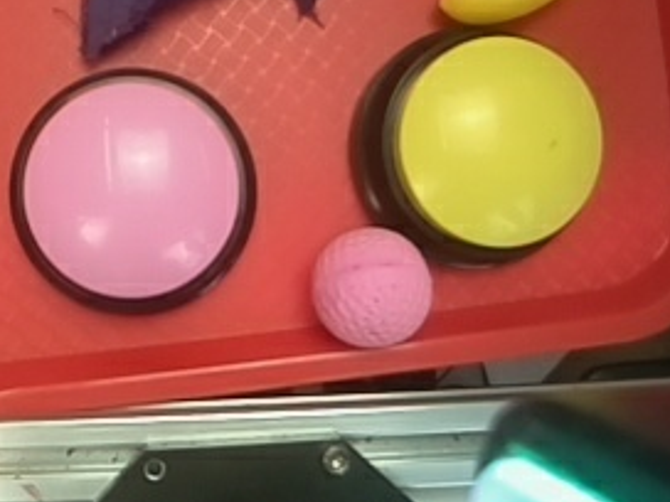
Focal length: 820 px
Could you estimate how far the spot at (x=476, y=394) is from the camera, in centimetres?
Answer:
The camera is separated from the spot at (x=476, y=394) by 30.8 centimetres.
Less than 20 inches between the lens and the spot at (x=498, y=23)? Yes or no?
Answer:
yes
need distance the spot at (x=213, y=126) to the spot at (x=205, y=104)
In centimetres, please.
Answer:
The real-world distance between the spot at (x=213, y=126) and the spot at (x=205, y=104) is approximately 0.9 centimetres.
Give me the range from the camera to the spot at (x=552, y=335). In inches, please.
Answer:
The distance from the camera to the spot at (x=552, y=335) is 12.2 inches.
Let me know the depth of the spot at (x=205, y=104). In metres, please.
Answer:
Measured from the camera, the spot at (x=205, y=104) is 0.271 metres away.
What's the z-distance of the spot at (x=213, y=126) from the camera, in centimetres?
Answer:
The distance from the camera to the spot at (x=213, y=126) is 26.8 centimetres.
